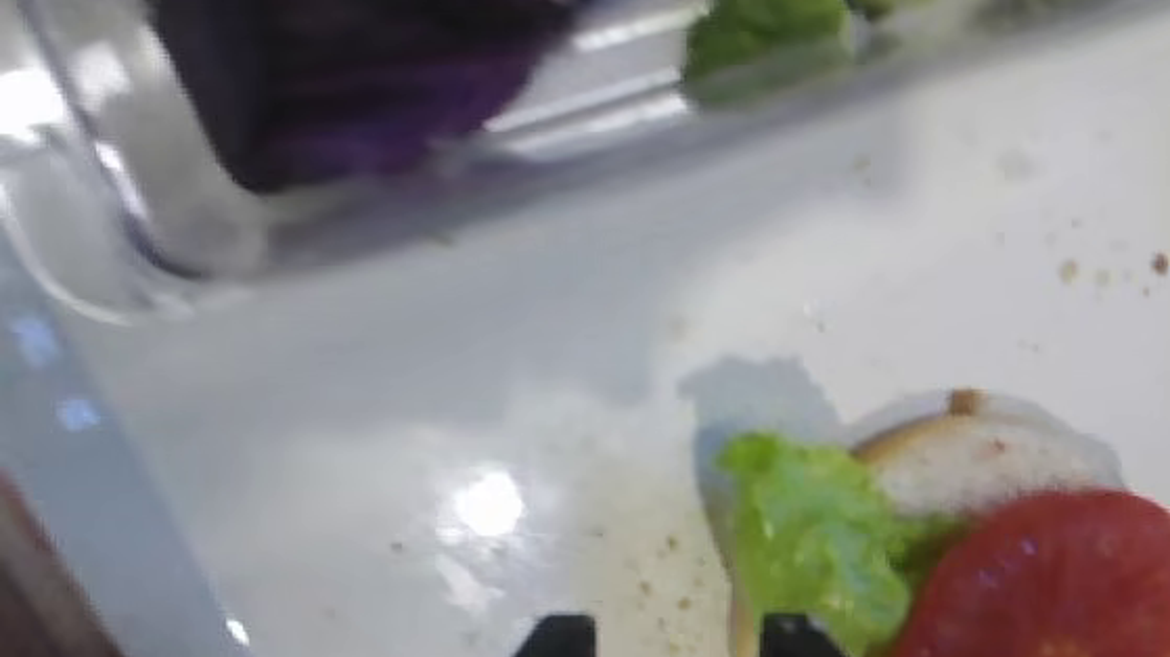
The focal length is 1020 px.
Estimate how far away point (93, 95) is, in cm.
15.0
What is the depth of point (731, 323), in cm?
18.5
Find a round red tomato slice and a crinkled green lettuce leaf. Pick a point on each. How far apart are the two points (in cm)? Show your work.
Round red tomato slice: at (1049, 651), depth ≈ 18.9 cm
Crinkled green lettuce leaf: at (825, 551), depth ≈ 16.9 cm
Difference in the image plane ≈ 4.8 cm
Depth difference = 18.9 − 16.9 = 2.0 cm
Straight-line distance = √(difference in the image plane² + depth difference²) = √(4.8² + 2.0²) = 5.2 cm
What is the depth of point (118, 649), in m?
0.177
